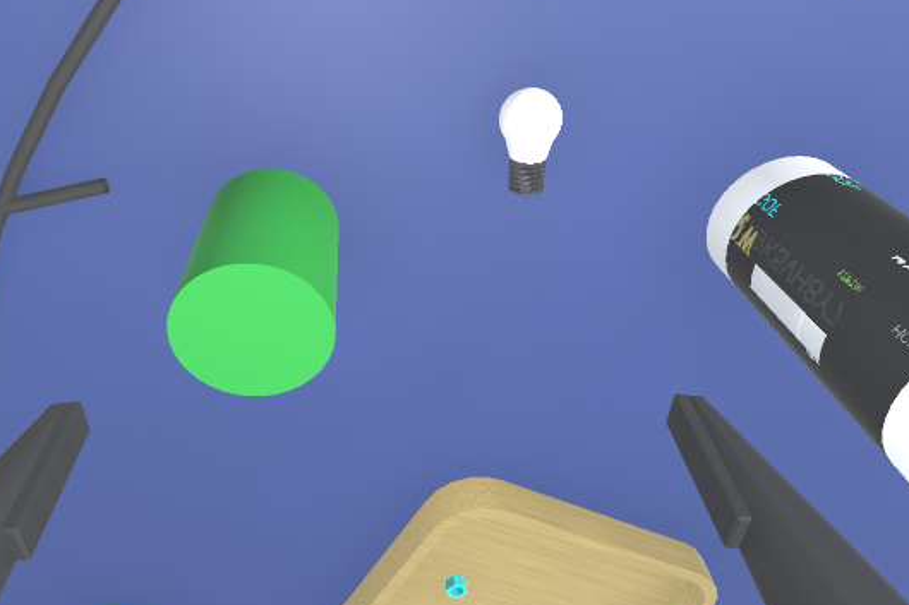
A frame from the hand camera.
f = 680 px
What depth would a depth sensor at the camera report for the nut? No need to be exact.
About 13 inches

If the gripper moves 8 inches in the direction it points, is it still short of the tray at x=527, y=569, or not?
No

Is the tray located at the right of the gripper, in this picture?
Yes

